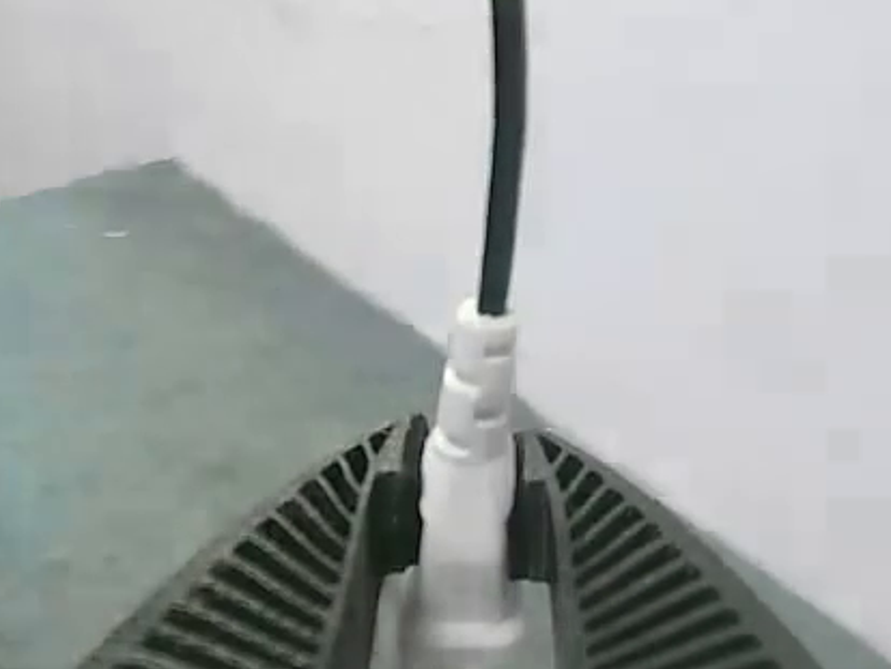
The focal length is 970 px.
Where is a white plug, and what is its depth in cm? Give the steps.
Pixel: (470, 616)
Opposite edges: (422, 521), (506, 520)
Span in the image = sqrt((506 - 422)**2 + (521 - 520)**2) = 84 px
Physical span ~ 1.0 cm
Depth = focal length * physical span / span in the image = 970 * 1.0 / 84 = 11.5 cm
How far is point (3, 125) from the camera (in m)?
0.973
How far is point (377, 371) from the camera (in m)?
0.648
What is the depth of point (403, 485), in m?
0.115
